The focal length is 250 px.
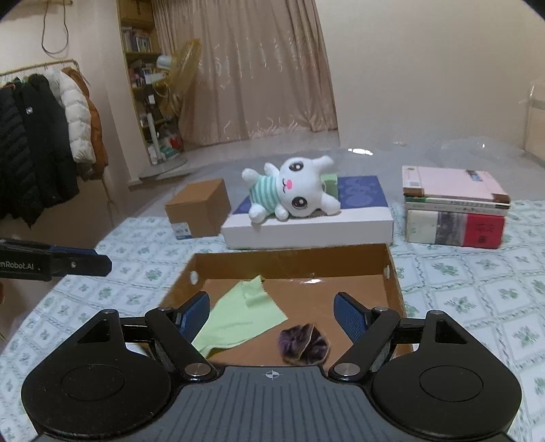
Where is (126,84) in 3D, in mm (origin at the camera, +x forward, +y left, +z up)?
(1436, 1094, 1136)

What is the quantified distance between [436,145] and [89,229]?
207.3 centimetres

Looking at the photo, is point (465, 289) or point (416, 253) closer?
point (465, 289)

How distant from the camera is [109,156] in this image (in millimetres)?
1425

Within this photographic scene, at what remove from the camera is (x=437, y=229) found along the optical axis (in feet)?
1.376

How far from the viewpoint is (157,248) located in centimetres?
62.8

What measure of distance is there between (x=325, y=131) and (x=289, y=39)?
2.638 ft

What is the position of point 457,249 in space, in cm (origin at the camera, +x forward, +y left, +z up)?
(39.9, -36.2, -2.8)

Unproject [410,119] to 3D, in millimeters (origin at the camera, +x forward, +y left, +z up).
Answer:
(1043, -694, 580)

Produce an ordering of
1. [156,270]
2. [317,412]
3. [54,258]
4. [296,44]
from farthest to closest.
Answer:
[296,44]
[156,270]
[54,258]
[317,412]

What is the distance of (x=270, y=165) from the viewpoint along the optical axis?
0.511 m

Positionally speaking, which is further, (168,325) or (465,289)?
(465,289)

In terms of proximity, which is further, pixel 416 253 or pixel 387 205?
pixel 387 205

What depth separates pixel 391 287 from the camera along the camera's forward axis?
32.6 centimetres

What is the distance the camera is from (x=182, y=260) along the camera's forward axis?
55.6 cm

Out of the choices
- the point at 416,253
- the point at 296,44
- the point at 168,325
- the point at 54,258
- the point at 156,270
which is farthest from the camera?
the point at 296,44

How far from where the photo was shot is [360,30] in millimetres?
871

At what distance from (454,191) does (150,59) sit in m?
2.433

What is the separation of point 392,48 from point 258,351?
134.3cm

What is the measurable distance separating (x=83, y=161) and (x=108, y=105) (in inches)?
29.10

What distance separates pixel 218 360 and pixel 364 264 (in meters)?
0.266

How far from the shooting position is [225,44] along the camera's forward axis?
162.7 centimetres

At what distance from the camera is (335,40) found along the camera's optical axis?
3.066ft
